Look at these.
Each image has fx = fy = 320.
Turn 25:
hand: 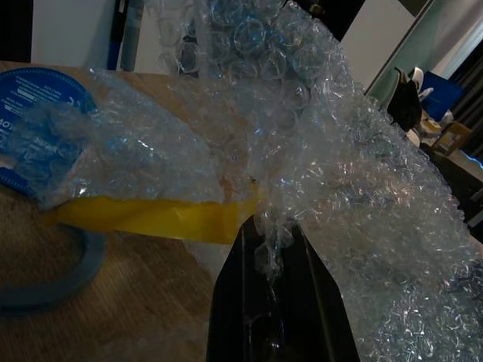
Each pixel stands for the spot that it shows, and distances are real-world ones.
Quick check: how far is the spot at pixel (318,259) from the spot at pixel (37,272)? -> 5.9 inches
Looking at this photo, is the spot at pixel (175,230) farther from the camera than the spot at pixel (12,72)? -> no
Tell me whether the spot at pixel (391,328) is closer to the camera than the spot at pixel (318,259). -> no
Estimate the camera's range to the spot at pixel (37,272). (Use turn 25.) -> 6.4 inches
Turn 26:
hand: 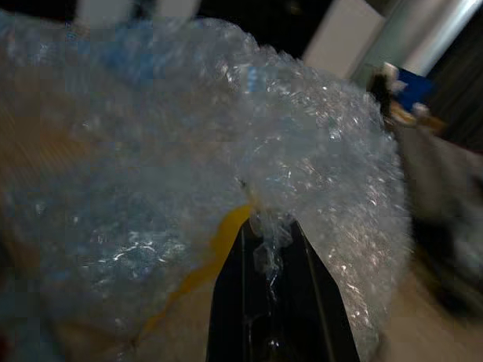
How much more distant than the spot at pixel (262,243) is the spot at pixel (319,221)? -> 1.4 inches
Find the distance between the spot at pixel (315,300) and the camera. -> 2.7 inches
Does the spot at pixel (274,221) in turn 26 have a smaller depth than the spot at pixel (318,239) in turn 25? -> yes
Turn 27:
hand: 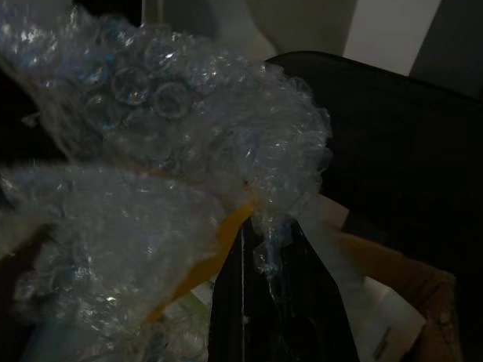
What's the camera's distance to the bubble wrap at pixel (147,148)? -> 4.7 inches
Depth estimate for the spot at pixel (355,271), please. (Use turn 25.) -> 4.8 inches
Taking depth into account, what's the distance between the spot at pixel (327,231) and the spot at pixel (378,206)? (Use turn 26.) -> 1.3 inches
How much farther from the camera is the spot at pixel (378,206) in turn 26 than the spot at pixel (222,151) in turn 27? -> 0.9 inches
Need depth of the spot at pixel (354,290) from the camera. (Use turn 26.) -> 4.7 inches
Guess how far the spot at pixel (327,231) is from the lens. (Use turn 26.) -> 4.7 inches
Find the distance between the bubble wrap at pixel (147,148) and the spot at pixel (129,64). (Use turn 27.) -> 1.2 inches
